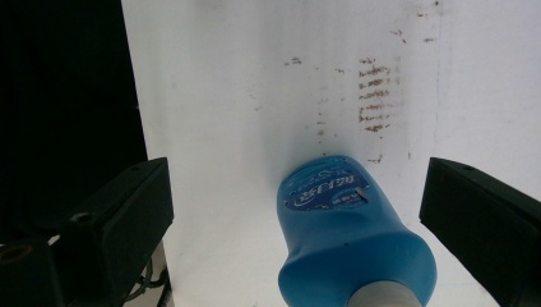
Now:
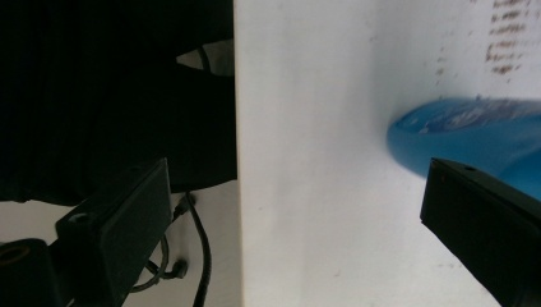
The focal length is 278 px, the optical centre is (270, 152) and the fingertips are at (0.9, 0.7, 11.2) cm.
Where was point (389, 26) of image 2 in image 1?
[271, 97]
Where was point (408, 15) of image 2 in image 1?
[287, 87]
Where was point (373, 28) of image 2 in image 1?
[257, 100]
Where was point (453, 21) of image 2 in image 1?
[326, 89]
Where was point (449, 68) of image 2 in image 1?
[329, 129]
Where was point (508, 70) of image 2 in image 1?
[379, 129]
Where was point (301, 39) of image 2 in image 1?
[196, 111]
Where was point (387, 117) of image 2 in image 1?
[278, 173]
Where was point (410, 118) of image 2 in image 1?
[290, 179]
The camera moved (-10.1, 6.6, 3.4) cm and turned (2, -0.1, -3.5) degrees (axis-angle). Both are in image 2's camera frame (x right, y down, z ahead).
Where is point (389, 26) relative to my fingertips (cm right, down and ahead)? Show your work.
In image 1: (271, 97)
Lens distortion: small
With the camera's turn undone = (271, 97) rotated by (-2, 0.1, 3.5) degrees = (275, 107)
Shift in x = 275 - 389 = -114 px
Pixels from centre = 275 - 270 = 5 px
Depth = (focal length · move right - pixels from centre · move ahead) / shift = (278 · (-10.1) - 5 · 3.4) / (-114) = (-2807.8 - 17) / (-114) = -2824.8 / (-114) = 24.8 cm
Right of the camera ≈ 10.8 cm
Down from the camera ≈ -11.4 cm
From the fingertips = (right, down, depth) - fingertips = (10.8, -11.4, 24.8) - (0.9, 0.7, 11.2) = (9.9, -12.1, 13.6) cm
Between the fingers? no
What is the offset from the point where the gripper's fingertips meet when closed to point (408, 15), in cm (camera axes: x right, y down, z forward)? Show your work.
In image 1: (287, 87)
Lens distortion: small
With the camera's turn undone = (287, 87) rotated by (-2, 0.1, 3.5) degrees = (291, 98)
Shift in x = 291 - 408 = -117 px
Pixels from centre = 291 - 270 = 21 px
Depth = (focal length · move right - pixels from centre · move ahead) / shift = (278 · (-10.1) - 21 · 3.4) / (-117) = (-2807.8 - 71.4) / (-117) = -2879.2 / (-117) = 24.6 cm
Right of the camera ≈ 12.4 cm
Down from the camera ≈ -12.2 cm
From the fingertips = (right, down, depth) - fingertips = (12.4, -12.2, 24.6) - (0.9, 0.7, 11.2) = (11.5, -12.9, 13.4) cm
Between the fingers? no
